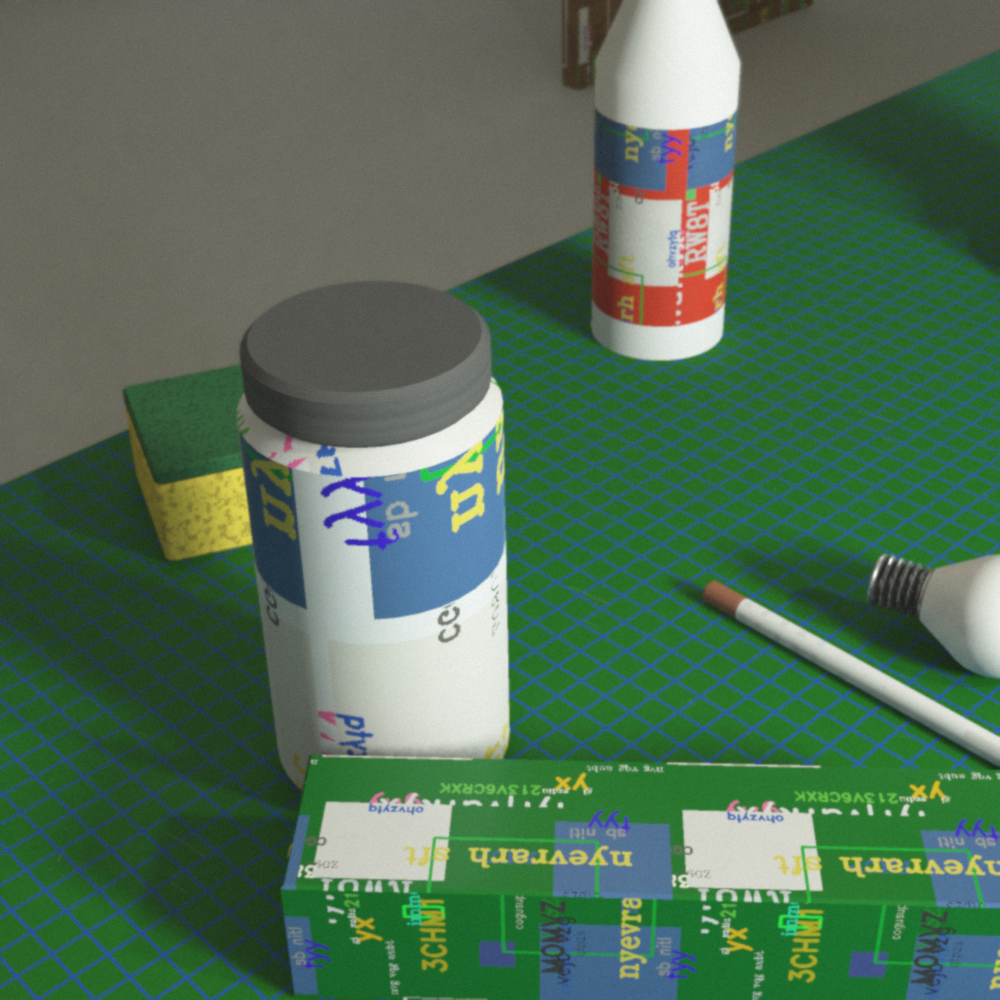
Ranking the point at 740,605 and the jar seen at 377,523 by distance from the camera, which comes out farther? point at 740,605
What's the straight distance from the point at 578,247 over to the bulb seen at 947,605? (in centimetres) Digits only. 31.7
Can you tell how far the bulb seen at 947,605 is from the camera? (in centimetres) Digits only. 48.2
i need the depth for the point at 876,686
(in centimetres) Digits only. 48.2
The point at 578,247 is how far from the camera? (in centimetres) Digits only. 74.7
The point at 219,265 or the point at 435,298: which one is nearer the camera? point at 435,298
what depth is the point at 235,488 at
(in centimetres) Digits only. 54.1
